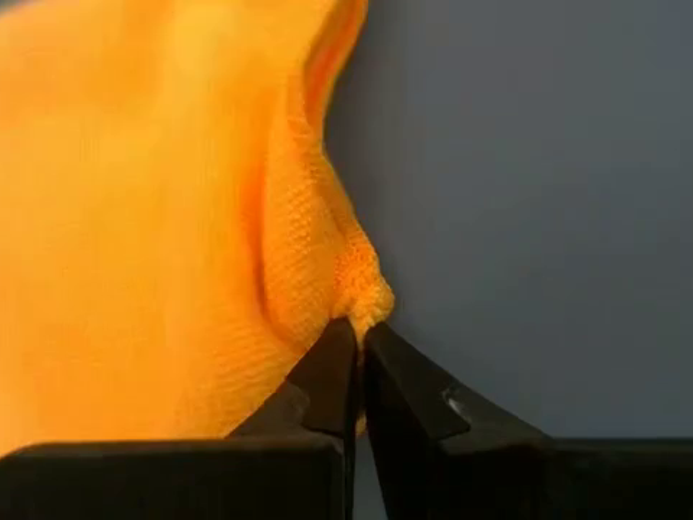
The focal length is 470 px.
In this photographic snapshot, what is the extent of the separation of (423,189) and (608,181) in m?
0.044

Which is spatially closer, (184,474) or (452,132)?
(184,474)

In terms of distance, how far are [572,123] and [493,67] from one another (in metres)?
0.025

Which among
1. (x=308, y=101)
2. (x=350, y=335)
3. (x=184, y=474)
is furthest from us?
(x=308, y=101)

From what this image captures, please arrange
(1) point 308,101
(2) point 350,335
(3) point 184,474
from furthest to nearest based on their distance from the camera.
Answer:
(1) point 308,101
(2) point 350,335
(3) point 184,474

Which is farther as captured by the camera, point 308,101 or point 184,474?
point 308,101

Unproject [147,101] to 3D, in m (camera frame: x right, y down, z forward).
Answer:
(-0.061, -0.049, 0.140)

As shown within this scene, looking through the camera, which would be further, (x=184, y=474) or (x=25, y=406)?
(x=25, y=406)

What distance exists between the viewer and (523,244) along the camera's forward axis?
0.401ft

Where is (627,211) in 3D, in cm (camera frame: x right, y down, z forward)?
(6.7, -1.2, 11.7)

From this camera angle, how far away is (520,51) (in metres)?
0.126

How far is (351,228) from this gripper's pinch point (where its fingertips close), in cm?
2.9

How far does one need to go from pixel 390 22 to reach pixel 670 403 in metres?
0.121

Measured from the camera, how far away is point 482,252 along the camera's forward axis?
0.124m

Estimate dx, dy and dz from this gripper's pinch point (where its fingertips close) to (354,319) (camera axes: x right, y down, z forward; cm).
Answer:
(-0.1, -0.6, 0.0)

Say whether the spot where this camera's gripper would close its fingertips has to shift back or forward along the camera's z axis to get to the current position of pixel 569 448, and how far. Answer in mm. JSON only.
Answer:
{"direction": "back", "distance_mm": 74}

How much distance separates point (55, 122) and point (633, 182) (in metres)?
0.165

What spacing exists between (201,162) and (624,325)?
0.118 metres

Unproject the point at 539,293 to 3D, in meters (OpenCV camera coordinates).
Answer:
(0.048, 0.009, 0.121)

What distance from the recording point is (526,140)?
0.122 metres

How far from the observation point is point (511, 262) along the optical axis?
0.123 metres

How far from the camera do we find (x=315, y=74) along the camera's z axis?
0.428 ft

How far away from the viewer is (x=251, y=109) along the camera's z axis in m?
0.130

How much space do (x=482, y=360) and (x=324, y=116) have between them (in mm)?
77

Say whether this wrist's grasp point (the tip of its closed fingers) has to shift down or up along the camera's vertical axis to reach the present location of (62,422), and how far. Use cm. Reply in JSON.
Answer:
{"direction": "down", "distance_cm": 2.5}

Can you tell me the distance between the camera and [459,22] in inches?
5.13

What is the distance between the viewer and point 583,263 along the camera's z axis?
12.0cm
